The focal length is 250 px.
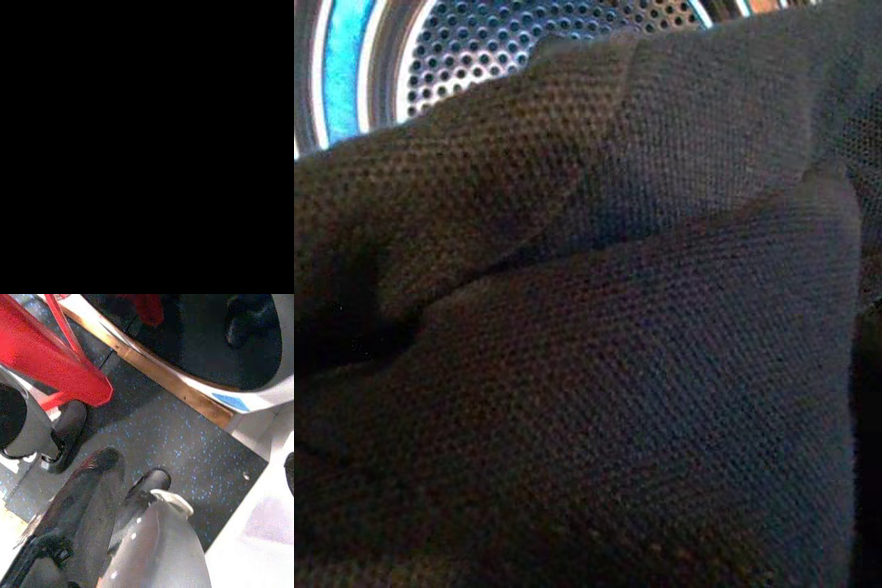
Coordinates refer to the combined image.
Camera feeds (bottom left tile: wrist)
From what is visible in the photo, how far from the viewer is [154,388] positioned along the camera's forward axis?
631 millimetres

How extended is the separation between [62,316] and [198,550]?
0.543m

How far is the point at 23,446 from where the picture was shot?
38.3cm

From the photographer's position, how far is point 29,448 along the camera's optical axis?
406 mm

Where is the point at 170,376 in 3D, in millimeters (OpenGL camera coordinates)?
(67, 180, -683)

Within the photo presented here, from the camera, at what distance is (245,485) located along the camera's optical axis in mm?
607

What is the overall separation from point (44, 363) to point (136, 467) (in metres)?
0.324

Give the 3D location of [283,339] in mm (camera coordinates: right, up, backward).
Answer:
(129, 96, -221)

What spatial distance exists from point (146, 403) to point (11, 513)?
0.470 m

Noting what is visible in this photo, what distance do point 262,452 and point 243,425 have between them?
0.115 meters

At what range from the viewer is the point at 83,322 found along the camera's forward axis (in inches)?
27.83

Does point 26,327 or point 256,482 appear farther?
point 256,482

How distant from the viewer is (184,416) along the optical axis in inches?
24.46

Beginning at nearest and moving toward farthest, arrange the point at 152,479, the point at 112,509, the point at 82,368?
the point at 112,509 < the point at 82,368 < the point at 152,479

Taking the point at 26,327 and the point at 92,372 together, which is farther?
the point at 92,372

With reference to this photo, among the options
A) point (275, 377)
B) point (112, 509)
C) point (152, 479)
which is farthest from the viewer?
point (152, 479)

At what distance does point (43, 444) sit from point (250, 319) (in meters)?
0.512

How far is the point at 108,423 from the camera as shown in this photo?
641 mm

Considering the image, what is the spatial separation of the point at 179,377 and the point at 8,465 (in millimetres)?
504

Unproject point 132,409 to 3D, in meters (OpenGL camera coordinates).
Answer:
(-0.037, 0.081, -0.634)

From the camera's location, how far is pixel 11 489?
26.43 inches

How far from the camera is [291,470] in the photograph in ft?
0.305

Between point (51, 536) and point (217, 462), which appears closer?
point (51, 536)
